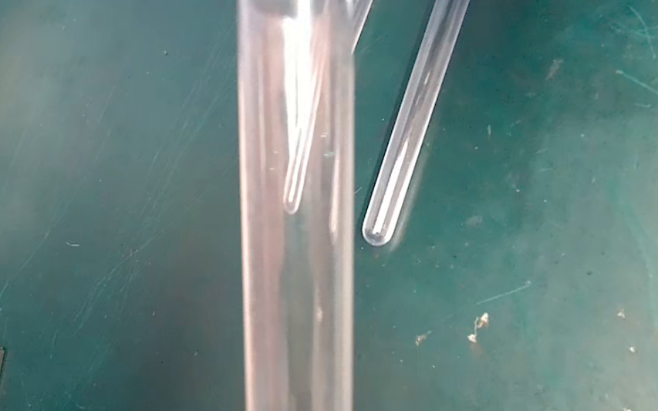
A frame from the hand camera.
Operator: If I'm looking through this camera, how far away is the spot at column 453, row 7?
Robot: 9.7 inches
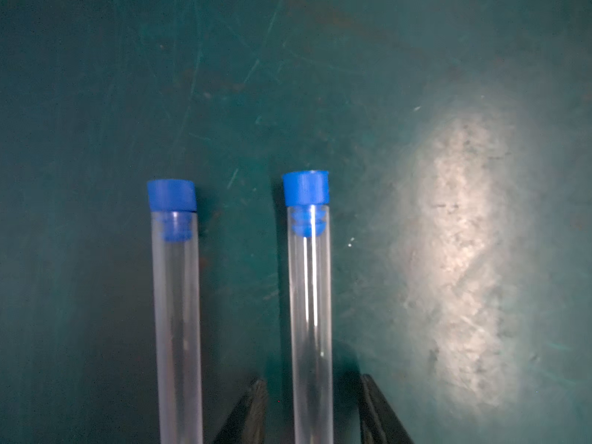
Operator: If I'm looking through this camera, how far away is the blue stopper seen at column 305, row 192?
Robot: 3.3 inches
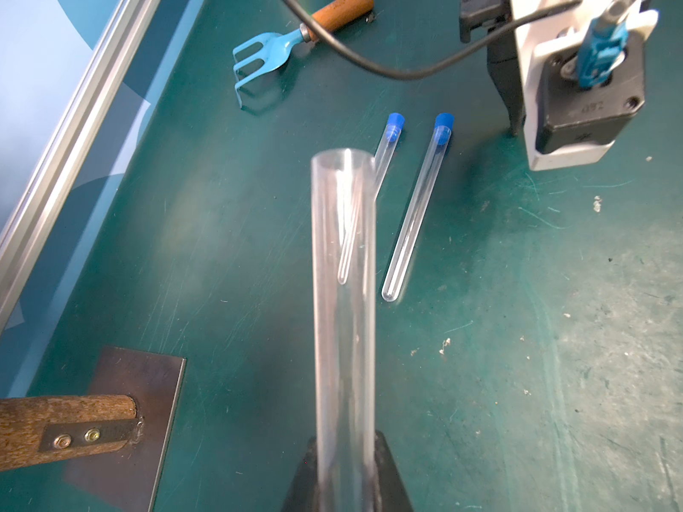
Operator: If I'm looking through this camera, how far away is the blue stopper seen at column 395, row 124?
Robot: 10.7 inches
